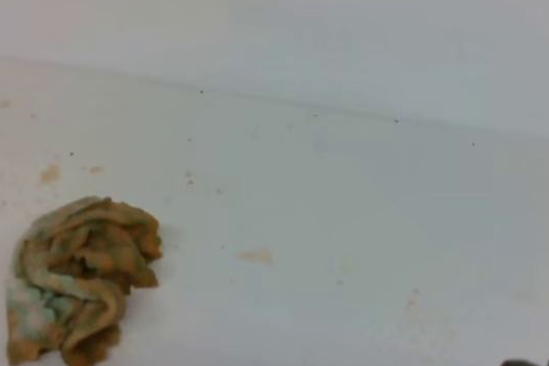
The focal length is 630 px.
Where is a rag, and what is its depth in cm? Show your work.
Location: (75, 282)
Opposite edges: (9, 275), (130, 289)
Size in the image = √((130 - 9)² + (289 - 275)²) = 122 px
True size ≈ 6.6 cm
Depth = focal length × true size / size in the image = 630 × 6.6 / 122 = 34.1 cm
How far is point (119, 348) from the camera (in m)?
0.33
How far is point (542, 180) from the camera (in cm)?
53.6
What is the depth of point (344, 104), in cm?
59.9
